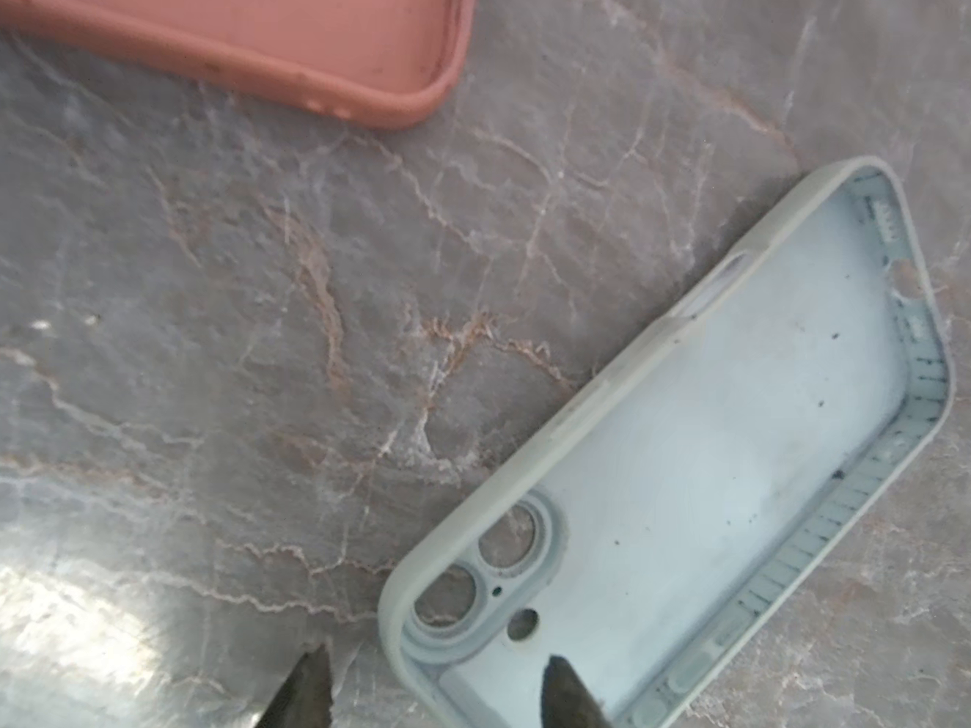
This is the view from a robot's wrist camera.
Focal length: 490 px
How long is the pale blue phone case please? No need to be exact. Write numbers in words.

One hundred sixty-one millimetres.

